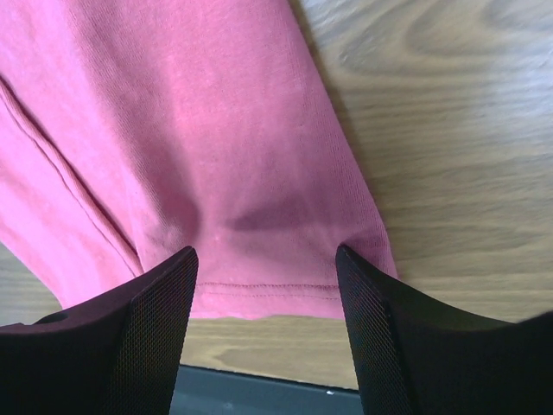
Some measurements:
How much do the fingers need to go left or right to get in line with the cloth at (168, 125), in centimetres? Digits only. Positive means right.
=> -4.0
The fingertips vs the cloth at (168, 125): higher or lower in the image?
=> lower
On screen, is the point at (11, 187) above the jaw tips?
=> yes
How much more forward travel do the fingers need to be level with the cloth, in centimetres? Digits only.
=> 3.8
